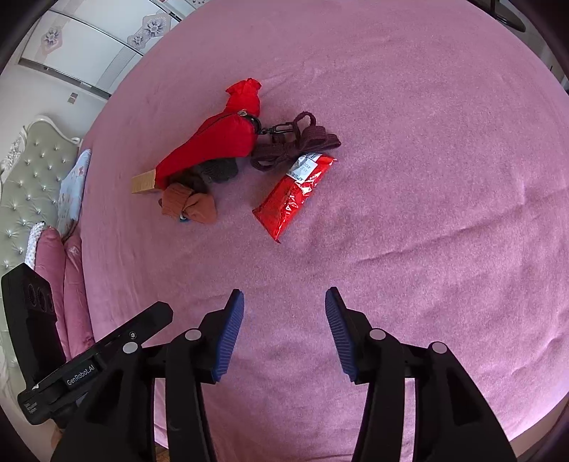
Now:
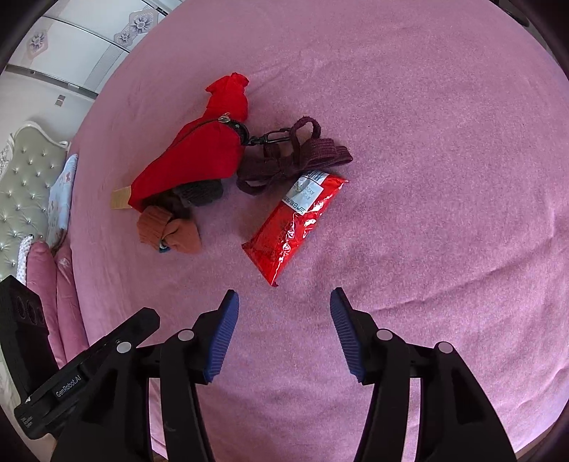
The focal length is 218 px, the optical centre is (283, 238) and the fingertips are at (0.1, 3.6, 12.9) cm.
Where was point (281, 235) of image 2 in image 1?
[284, 199]
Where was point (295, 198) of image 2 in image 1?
[296, 171]
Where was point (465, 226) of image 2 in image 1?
[433, 192]
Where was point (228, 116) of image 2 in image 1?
[245, 111]
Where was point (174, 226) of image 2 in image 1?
[195, 198]
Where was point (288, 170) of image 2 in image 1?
[291, 152]
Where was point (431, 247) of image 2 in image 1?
[404, 208]
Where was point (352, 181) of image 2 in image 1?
[340, 160]
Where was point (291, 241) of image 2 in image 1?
[292, 204]
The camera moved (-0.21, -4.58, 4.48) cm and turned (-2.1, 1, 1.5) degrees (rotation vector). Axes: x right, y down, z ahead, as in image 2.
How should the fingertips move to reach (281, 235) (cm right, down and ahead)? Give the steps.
In image 1: (284, 199)
Lens distortion: small
With the camera's turn undone = (284, 199) rotated by (2.1, -1, -1.5) degrees = (279, 191)
Shift in y = 191 - 235 = -44 px
Pixels from centre = 191 - 238 = -47 px
Depth = (focal length × move down - pixels from centre × move ahead) / shift = (218 × (-4.58) - (-47) × 4.48) / (-44) = (-998.44 - (-210.56)) / (-44) = -787.88 / (-44) = 17.9 cm
Right of the camera = (x - centre x) × depth / focal length = (281 - 283) × 17.9 / 218 = -0.2 cm
Down from the camera = (y - centre y) × depth / focal length = (235 - 238) × 17.9 / 218 = -0.2 cm
Offset = (right, down, depth) - fingertips = (-0.2, -0.2, 17.9) - (0.1, 3.6, 12.9) = (-0.3, -3.8, 5.0) cm
Between the fingers? no
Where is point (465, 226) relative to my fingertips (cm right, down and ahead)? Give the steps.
In image 1: (433, 192)
Lens distortion: too large to triangulate
Depth ≈ 12.8 cm
Right of the camera ≈ 14.4 cm
Down from the camera ≈ -0.9 cm
Offset = (right, down, depth) - fingertips = (14.4, -0.9, 12.8) - (0.1, 3.6, 12.9) = (14.3, -4.5, -0.1) cm
Between the fingers? no
